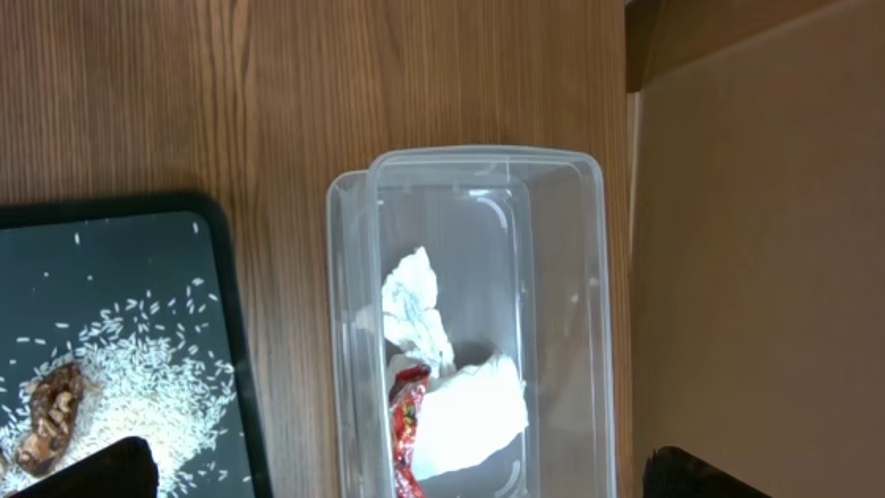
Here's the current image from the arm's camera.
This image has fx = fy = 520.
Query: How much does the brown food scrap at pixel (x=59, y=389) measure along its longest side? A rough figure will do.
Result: I'd put the brown food scrap at pixel (x=59, y=389) at 0.07 metres.
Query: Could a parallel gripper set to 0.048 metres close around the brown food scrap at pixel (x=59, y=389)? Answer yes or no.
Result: Yes
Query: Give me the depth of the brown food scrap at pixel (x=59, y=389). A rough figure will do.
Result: The camera is 0.32 metres from the brown food scrap at pixel (x=59, y=389).
